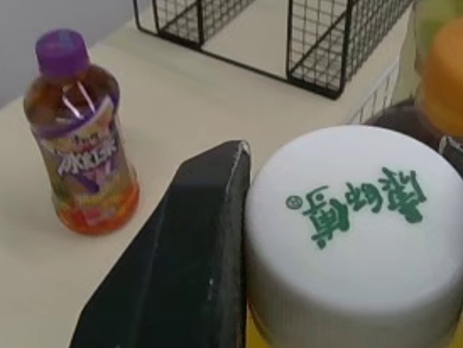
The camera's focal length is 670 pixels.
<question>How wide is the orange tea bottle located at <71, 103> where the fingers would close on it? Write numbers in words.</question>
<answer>Five centimetres.</answer>
